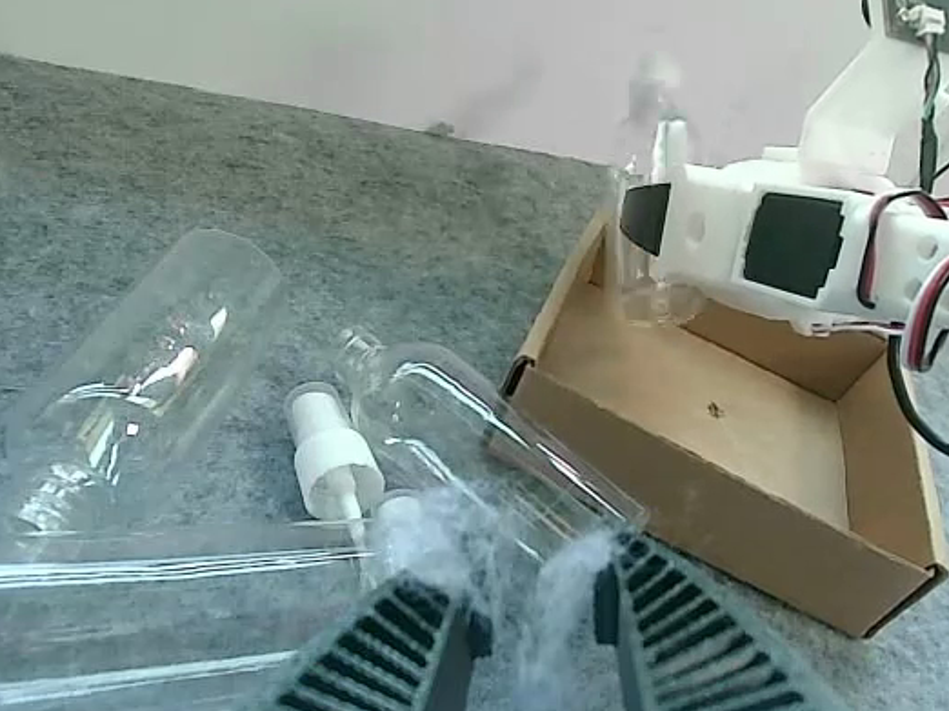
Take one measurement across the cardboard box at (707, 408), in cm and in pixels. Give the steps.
True size ≈ 15.4 cm
Edges: (534, 322), (941, 525)
Size in pixels = √((941 − 534)² + (525 − 322)²) = 455 px
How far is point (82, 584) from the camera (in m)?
0.20
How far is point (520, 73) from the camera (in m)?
0.45
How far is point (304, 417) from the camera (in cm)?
24.7
